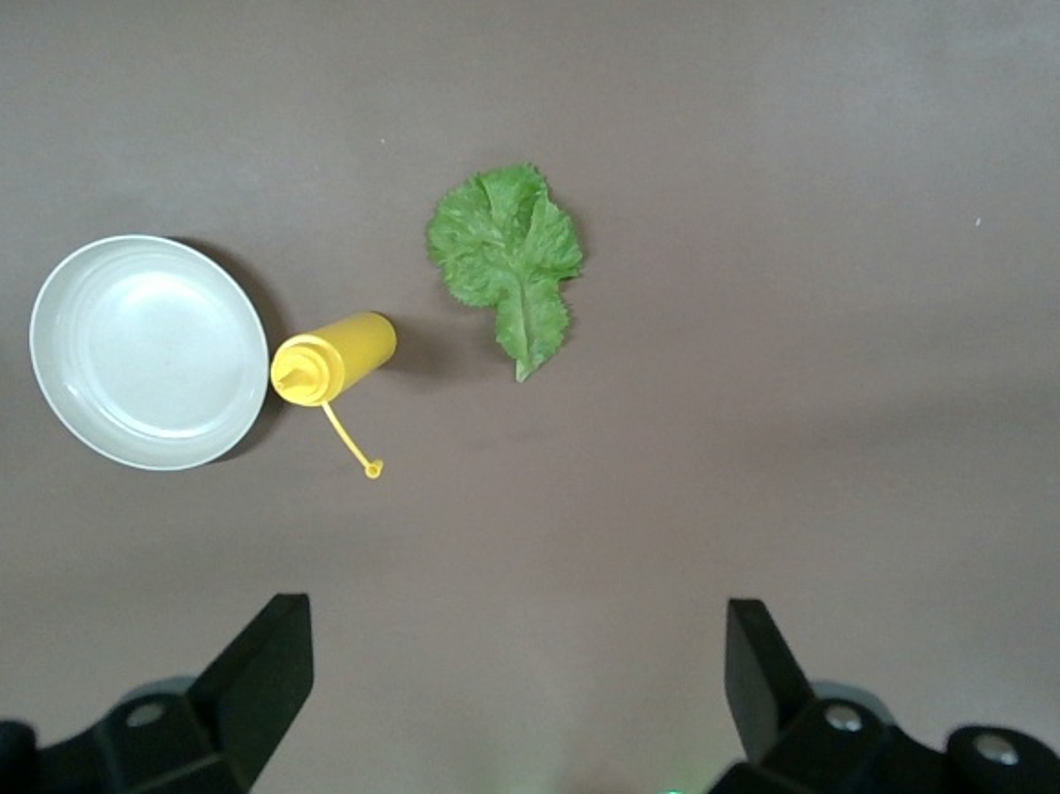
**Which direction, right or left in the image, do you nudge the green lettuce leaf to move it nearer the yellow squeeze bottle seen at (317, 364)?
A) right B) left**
B

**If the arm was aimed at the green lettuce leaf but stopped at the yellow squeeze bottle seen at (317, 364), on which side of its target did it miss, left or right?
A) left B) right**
A

